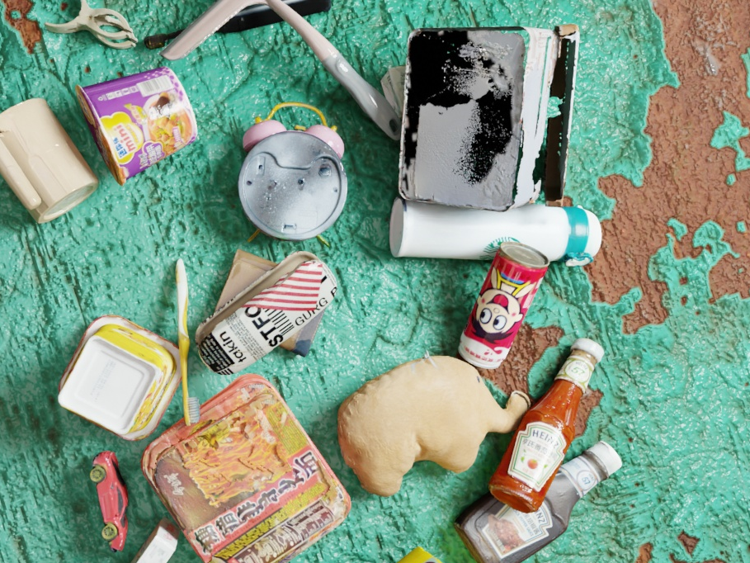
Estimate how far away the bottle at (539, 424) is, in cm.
82.8
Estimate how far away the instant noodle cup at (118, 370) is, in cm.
77.7
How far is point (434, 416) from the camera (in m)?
0.785
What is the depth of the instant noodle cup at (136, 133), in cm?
80.0
